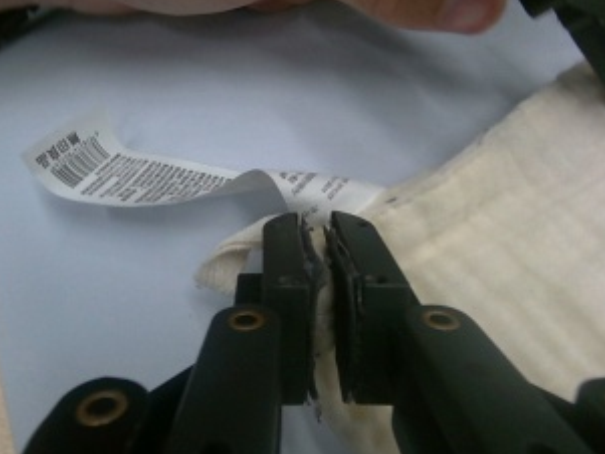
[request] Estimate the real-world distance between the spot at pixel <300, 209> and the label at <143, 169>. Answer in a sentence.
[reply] I get 2.3in.
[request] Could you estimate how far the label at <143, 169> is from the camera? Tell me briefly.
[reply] Somewhere near 5.2in.
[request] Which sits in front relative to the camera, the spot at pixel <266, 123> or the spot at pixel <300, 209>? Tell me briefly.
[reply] the spot at pixel <300, 209>
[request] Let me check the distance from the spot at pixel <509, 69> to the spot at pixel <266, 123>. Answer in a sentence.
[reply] That's roughly 3.3in.
